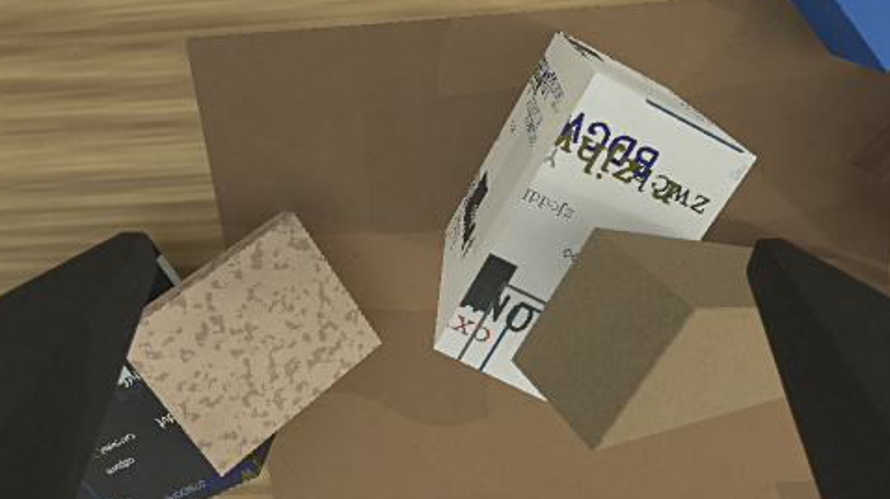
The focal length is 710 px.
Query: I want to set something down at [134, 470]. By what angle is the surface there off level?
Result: ~0 deg
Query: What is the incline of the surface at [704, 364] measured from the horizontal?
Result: ~42 deg
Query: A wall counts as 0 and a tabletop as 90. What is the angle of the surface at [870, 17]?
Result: ~90 deg
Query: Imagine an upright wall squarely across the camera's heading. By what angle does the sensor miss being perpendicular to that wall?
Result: ~24 deg
